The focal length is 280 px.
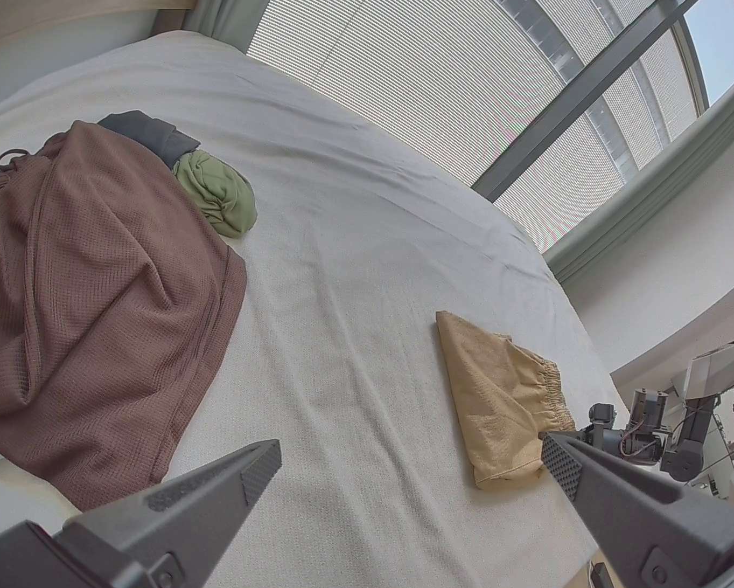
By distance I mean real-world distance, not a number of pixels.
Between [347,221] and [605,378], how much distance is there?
108.9cm

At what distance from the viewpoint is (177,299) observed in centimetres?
22.0

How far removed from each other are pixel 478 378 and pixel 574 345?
731 mm

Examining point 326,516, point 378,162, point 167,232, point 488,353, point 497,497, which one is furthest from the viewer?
point 378,162

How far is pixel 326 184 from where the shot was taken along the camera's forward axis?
0.511 meters

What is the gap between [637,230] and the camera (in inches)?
56.02

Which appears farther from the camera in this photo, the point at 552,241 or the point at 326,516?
the point at 552,241

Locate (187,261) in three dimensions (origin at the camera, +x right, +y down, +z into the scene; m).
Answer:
(-0.166, -0.031, 0.238)

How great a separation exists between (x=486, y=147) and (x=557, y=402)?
1.381 meters

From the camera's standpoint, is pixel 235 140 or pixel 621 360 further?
pixel 621 360

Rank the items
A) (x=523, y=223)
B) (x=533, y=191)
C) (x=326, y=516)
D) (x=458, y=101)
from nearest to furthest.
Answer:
1. (x=326, y=516)
2. (x=458, y=101)
3. (x=533, y=191)
4. (x=523, y=223)

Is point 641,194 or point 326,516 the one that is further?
point 641,194

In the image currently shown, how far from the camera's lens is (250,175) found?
408mm

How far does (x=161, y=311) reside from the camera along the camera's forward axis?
20.4 cm

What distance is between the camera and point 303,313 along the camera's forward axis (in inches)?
12.62

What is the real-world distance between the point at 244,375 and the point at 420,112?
1353mm

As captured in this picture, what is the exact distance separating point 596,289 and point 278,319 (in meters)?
2.256

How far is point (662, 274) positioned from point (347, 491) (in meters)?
2.283

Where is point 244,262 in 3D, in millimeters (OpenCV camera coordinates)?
(-140, -36, 308)

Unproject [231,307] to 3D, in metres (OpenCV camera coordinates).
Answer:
(-0.134, 0.012, 0.266)

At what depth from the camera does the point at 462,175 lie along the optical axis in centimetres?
144.6

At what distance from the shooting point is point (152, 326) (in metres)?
0.191

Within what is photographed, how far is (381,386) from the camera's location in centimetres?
31.4
